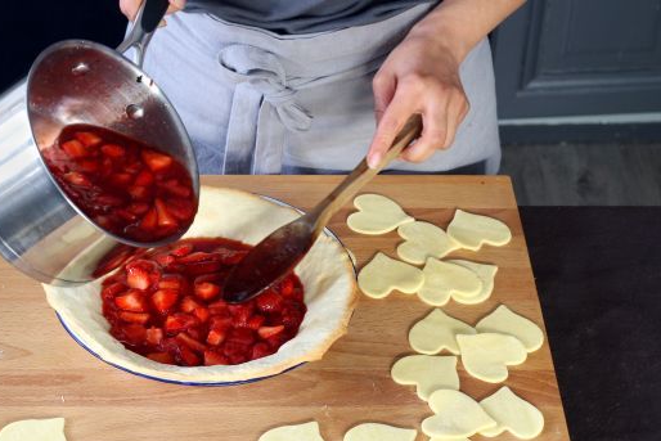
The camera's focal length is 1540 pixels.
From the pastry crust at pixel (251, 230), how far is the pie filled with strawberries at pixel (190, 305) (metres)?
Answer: They're about 0.123 m apart.
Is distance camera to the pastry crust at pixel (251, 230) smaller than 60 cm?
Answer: No
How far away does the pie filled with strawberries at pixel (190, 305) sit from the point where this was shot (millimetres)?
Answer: It's roughly 1249 mm from the lens.
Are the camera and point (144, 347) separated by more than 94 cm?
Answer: Yes
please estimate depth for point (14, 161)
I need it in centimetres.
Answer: Point (14, 161) sits about 109.0 cm away.
